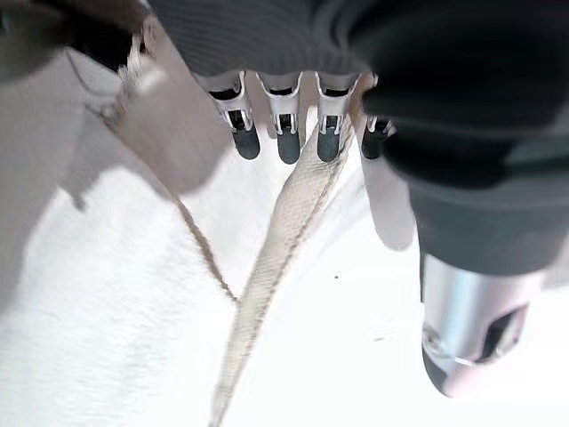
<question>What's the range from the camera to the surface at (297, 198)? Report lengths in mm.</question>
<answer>Its depth is about 241 millimetres.</answer>
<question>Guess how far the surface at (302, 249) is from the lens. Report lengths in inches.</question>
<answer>I'd estimate 9.6 inches.</answer>
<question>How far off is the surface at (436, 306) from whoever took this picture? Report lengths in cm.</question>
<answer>About 11.6 centimetres.</answer>
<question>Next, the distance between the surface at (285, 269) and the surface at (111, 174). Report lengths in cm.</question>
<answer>The distance is about 26.5 centimetres.</answer>
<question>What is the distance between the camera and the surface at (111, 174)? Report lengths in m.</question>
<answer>Looks like 0.349 metres.</answer>
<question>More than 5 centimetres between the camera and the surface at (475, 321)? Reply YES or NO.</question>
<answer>YES</answer>
